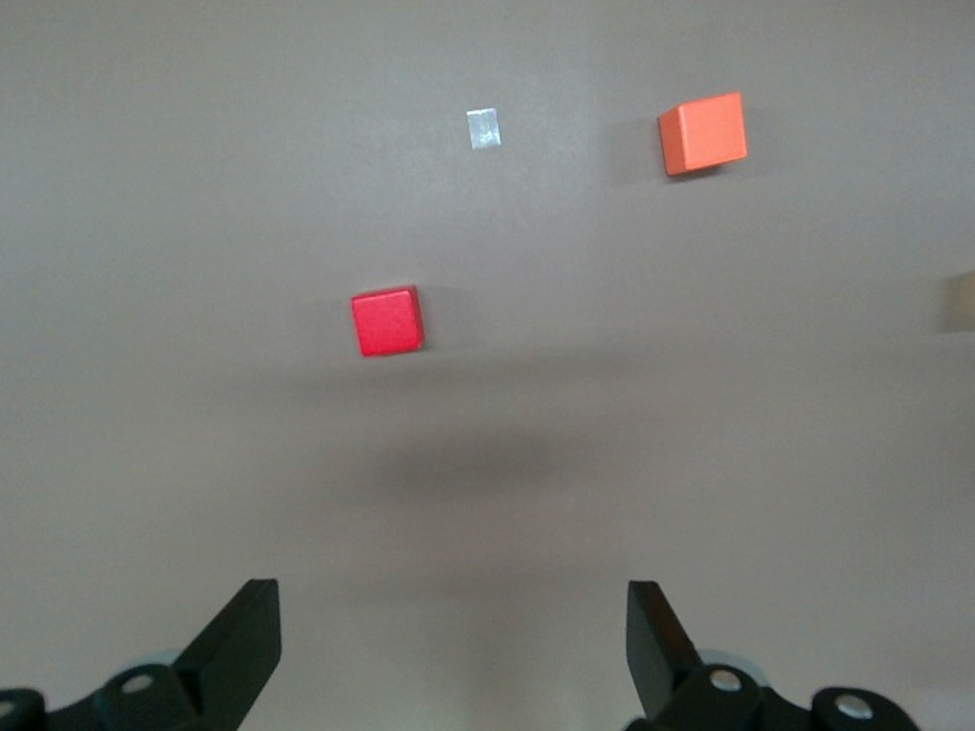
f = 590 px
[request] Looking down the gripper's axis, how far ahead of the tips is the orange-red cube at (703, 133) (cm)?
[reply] 30.5 cm more.
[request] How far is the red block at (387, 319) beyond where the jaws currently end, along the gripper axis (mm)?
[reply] Roughly 316 mm.
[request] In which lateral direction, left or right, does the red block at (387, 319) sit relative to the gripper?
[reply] Easy: left.
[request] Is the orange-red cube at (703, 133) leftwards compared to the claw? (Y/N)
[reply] N
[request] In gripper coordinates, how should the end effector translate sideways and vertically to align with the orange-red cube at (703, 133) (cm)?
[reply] You'd move 17.1 cm right and 21.9 cm up.
